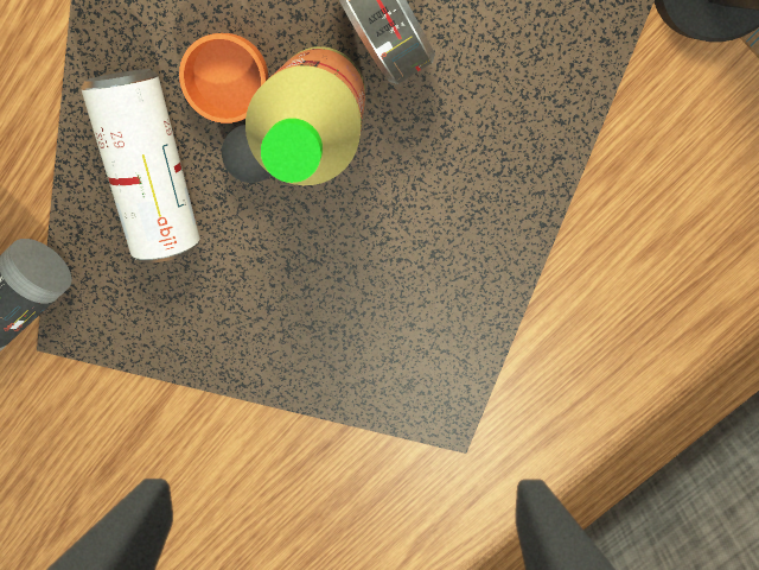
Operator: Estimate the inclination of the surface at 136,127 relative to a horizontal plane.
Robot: roughly 27 degrees
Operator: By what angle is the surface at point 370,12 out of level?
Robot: roughly 10 degrees
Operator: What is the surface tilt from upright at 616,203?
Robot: roughly 90 degrees
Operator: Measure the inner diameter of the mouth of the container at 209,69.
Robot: roughly 2 inches
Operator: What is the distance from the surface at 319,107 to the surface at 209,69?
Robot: roughly 7 inches
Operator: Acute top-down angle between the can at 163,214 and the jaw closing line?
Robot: roughly 83 degrees
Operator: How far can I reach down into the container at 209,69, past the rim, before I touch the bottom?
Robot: roughly 1 inch
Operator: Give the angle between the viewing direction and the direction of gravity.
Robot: roughly 24 degrees
